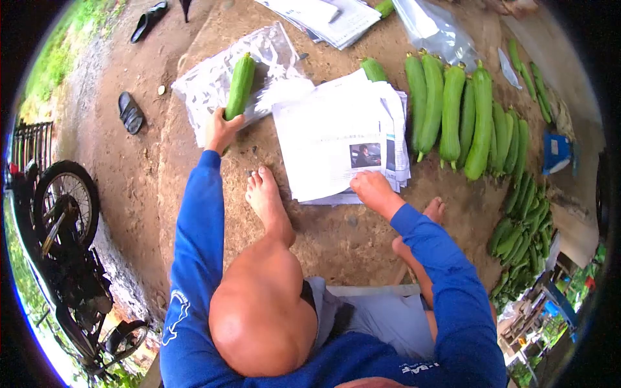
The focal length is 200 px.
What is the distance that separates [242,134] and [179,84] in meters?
0.306

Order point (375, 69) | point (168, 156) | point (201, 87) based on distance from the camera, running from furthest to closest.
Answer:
point (168, 156) > point (201, 87) > point (375, 69)

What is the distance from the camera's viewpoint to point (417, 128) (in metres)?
0.469

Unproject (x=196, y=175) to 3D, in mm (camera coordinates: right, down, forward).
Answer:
(-233, -45, 359)

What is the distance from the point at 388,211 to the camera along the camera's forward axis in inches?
16.53

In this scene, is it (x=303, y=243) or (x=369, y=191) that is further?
(x=303, y=243)

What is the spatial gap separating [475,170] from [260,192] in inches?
24.56

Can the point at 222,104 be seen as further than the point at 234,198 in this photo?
No

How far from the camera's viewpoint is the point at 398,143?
1.542 feet

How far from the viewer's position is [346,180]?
0.566 meters

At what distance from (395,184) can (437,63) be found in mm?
389

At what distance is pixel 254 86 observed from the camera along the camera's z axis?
48.3cm

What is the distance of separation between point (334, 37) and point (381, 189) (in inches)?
17.09

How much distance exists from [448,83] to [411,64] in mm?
127

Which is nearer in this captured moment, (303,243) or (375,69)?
(375,69)

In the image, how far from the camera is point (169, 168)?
22.40 inches

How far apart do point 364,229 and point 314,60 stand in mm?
549

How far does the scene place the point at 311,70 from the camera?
468 millimetres

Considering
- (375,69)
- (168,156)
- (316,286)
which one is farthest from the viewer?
(168,156)

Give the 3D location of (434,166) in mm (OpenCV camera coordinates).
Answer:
(420, -106, 573)

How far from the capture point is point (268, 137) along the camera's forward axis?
0.537 metres

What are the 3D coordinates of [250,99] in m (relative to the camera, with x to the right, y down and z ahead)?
(-0.167, -0.276, 0.490)

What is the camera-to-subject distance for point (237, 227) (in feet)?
2.087
